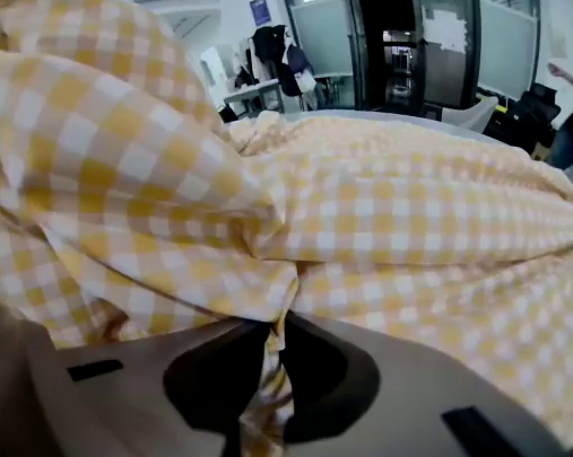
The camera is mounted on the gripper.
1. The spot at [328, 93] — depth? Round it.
Estimated at 244 cm.
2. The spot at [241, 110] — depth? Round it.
Estimated at 226 cm.
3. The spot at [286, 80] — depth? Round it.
Estimated at 192 cm.
